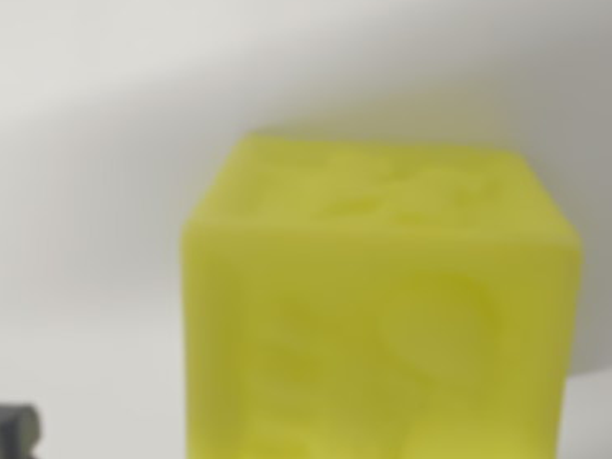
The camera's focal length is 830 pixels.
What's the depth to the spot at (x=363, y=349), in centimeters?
Roughly 11.4 centimeters.
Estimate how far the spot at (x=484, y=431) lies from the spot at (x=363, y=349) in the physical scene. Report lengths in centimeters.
About 2.2 centimeters.
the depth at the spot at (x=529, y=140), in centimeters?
The camera is 15.5 centimeters from the spot at (x=529, y=140).
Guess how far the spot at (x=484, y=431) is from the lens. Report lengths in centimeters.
It's about 11.8 centimeters away.
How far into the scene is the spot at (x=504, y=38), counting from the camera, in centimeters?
Approximately 15.0 centimeters.
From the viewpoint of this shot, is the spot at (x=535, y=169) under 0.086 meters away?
No.
